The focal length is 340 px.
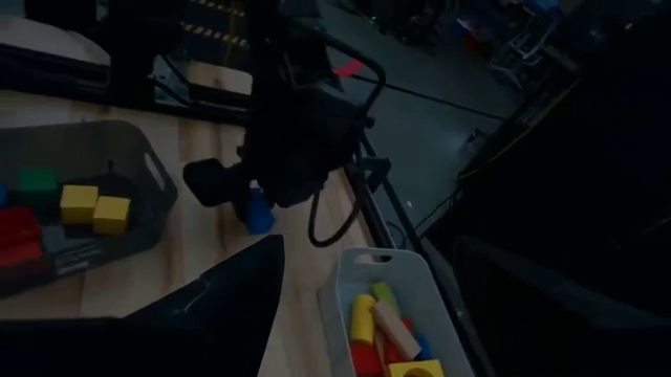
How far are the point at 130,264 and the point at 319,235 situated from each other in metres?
0.248

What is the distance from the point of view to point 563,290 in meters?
0.068

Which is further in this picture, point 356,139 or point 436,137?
point 436,137

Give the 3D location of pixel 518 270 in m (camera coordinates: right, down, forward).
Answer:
(0.041, 0.019, 0.078)

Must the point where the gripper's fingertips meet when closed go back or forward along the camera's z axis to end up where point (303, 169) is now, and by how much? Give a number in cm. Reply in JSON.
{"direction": "forward", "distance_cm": 25.8}

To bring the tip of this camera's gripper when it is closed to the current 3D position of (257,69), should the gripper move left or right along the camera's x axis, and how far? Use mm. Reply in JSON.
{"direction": "left", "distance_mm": 90}

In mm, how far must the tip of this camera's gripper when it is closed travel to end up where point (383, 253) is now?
353

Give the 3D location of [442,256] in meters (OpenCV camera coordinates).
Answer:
(0.587, 0.375, 1.910)

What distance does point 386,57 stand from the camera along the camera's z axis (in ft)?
11.999

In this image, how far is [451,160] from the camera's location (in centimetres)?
275.5

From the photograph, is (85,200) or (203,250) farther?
(203,250)

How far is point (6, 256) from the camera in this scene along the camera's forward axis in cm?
28.3

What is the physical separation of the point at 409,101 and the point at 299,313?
3.018m

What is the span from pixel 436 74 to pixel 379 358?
4.124 m

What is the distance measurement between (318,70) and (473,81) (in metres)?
4.775

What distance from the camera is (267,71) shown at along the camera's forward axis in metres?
0.323

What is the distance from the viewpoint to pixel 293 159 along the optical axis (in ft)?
1.182

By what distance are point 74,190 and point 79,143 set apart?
0.188 feet

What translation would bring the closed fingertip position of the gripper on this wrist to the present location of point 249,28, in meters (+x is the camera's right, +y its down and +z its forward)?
(-0.096, -0.171, 0.211)

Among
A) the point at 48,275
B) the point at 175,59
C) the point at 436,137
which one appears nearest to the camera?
the point at 48,275

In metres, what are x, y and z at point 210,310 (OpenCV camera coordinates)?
(-0.023, 0.022, 0.061)

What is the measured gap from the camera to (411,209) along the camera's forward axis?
208.7 centimetres

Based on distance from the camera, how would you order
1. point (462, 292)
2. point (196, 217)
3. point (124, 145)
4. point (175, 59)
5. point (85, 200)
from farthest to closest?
point (175, 59), point (196, 217), point (124, 145), point (85, 200), point (462, 292)

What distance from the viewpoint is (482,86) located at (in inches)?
179.46

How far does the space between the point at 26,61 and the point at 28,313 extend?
358 millimetres

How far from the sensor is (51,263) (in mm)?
304

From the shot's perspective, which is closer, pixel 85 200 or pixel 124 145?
pixel 85 200
